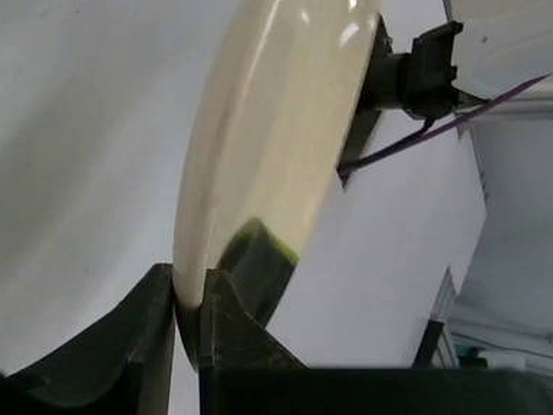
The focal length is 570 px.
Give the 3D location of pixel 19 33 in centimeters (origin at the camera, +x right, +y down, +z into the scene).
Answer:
(-15.4, -10.5, 32.4)

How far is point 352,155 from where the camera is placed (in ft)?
2.196

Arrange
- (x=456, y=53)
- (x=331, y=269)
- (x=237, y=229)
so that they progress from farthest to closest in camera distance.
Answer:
(x=331, y=269), (x=456, y=53), (x=237, y=229)

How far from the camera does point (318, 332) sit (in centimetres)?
64.5

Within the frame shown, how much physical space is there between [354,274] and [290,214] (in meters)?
0.527

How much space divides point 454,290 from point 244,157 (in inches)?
38.04

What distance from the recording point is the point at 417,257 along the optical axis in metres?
0.888

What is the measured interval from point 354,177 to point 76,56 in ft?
1.320

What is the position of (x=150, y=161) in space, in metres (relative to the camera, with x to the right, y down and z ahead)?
(-0.096, -0.035, 0.420)

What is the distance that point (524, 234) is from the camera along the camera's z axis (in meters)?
1.245

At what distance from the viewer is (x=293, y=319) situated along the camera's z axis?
23.60 inches

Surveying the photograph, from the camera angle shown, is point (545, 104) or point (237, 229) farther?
point (545, 104)

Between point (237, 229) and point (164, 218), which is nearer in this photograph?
point (237, 229)

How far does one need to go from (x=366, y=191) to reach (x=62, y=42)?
0.457 meters

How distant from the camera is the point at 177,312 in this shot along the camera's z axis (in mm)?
132

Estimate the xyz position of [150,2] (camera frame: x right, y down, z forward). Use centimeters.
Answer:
(-9.3, -15.2, 40.9)

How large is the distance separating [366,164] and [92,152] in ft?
1.286

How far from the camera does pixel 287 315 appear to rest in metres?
0.588

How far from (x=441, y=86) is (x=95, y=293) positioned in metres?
0.385

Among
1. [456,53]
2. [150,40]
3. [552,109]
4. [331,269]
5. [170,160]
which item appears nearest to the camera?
[150,40]

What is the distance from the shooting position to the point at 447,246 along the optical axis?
1003 millimetres

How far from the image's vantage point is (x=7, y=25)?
31.8 cm

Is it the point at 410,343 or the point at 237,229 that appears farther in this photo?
the point at 410,343
